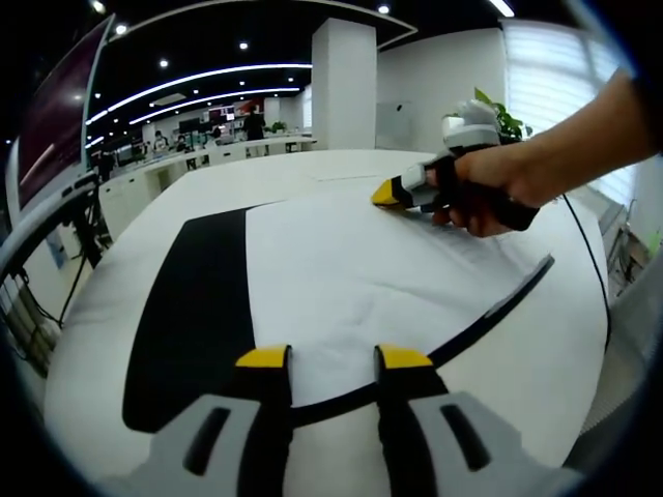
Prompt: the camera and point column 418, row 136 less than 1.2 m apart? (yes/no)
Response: No.

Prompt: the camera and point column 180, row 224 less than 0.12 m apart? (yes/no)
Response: No.

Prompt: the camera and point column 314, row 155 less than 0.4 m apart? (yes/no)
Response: No.

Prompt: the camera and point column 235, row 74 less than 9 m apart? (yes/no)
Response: Yes.

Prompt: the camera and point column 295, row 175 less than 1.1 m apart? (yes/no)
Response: Yes.

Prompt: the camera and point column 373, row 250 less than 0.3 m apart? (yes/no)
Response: Yes.

